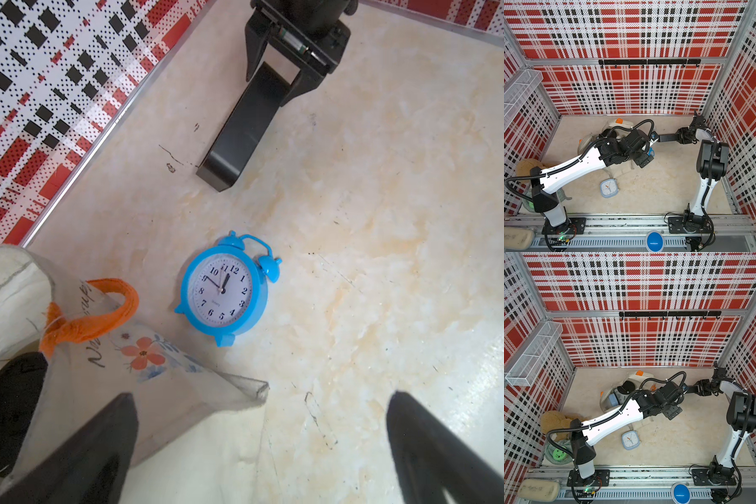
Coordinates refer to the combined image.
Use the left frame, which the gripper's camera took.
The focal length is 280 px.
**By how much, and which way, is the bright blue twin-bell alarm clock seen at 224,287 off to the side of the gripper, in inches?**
Left: 1.8 inches

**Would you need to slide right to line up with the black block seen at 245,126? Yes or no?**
No

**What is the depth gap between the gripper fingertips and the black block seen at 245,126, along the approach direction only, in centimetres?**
30.6 centimetres

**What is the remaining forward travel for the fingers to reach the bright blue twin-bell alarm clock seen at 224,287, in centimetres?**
23.7 centimetres

